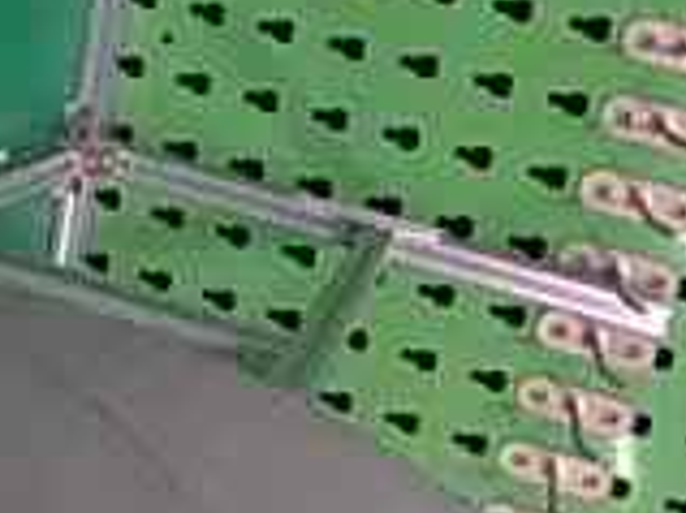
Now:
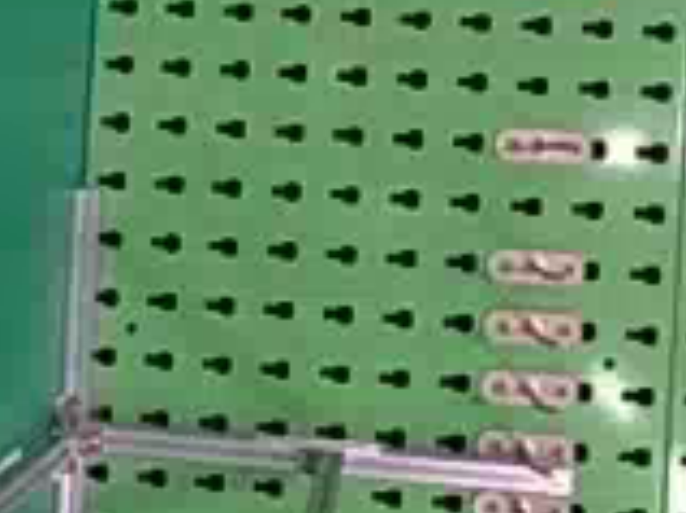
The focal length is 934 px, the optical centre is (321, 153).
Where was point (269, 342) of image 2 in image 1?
[328, 84]
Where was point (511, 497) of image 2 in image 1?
[586, 324]
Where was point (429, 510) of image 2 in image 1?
[484, 318]
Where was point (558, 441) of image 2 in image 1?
[661, 271]
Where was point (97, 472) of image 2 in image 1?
[105, 197]
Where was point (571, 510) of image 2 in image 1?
[657, 354]
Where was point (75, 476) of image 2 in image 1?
[80, 197]
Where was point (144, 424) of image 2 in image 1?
[167, 154]
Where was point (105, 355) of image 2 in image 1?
[132, 64]
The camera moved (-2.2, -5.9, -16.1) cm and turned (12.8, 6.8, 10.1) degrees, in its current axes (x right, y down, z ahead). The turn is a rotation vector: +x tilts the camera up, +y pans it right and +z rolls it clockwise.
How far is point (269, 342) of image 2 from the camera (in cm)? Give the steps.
Match in image 1: (328, 84)
Lens distortion: small
With the camera's turn undone = (328, 84) rotated by (-12.8, -6.8, -10.1) degrees = (223, 303)
Parallax in x = 223 - 269 = -46 px
Pixels from centre = 223 - 321 = -98 px
Depth = (focal length * move right - pixels from centre * move ahead) / parallax = (934 * (-2.2) - (-98) * (-16.1)) / (-46) = (-2054.8 - 1577.8) / (-46) = -3632.6 / (-46) = 79.0 cm
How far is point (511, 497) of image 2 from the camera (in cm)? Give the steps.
Match in image 1: (586, 324)
Lens distortion: small
With the camera's turn undone = (586, 324) rotated by (-12.8, -6.8, -10.1) degrees = (528, 501)
Parallax in x = 528 - 511 = 17 px
Pixels from centre = 528 - 321 = 207 px
Depth = (focal length * move right - pixels from centre * move ahead) / parallax = (934 * (-2.2) - 207 * (-16.1)) / 17 = (-2054.8 - (-3332.7)) / 17 = 1277.9 / 17 = 75.2 cm
